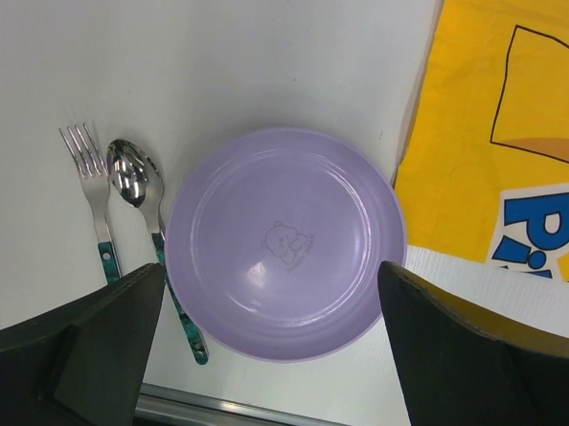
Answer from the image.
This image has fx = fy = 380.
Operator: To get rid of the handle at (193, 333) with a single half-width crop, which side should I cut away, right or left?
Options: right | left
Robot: left
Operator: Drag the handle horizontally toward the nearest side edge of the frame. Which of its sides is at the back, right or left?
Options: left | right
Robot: right
